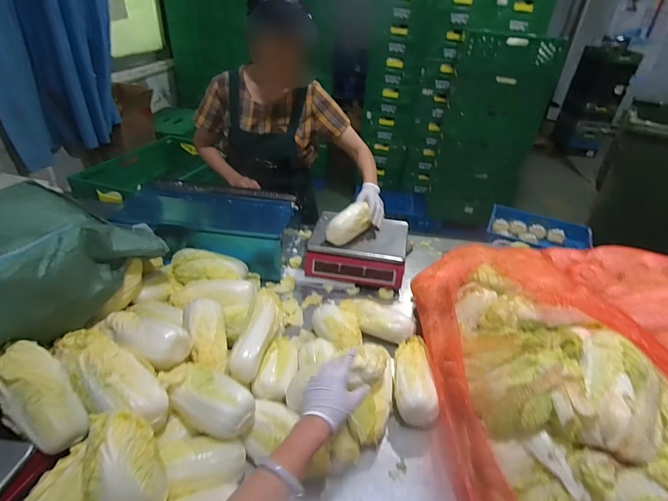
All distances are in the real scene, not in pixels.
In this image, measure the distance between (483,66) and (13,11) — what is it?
2317 millimetres

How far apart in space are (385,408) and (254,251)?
0.62 metres

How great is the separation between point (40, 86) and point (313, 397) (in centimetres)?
189.5

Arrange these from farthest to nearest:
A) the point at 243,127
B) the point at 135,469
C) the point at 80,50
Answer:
1. the point at 80,50
2. the point at 243,127
3. the point at 135,469

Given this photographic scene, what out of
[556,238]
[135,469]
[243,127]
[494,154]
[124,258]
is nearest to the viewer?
[135,469]

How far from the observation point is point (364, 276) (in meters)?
1.09

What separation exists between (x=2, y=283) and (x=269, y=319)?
0.45 metres

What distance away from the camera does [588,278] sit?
2.908ft

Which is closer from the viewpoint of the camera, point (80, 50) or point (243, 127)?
point (243, 127)

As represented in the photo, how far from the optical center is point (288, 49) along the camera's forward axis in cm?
117.6

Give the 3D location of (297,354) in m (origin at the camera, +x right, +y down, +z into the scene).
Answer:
(-0.079, 0.232, 0.843)

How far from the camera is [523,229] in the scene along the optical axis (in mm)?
2245

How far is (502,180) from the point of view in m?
2.48

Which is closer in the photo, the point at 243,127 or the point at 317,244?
the point at 317,244

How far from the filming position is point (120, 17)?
228.8 centimetres

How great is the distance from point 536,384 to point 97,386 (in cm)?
72.1

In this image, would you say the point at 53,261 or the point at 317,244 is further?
the point at 317,244

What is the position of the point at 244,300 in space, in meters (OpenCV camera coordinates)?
(-0.227, 0.129, 0.974)

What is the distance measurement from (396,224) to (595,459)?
0.80 metres

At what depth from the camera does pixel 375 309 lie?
94.1 cm

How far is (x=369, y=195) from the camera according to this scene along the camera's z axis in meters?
1.17

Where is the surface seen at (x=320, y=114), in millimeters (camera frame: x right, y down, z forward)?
(-45, -469, 1290)

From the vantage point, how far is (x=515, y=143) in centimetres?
243.1
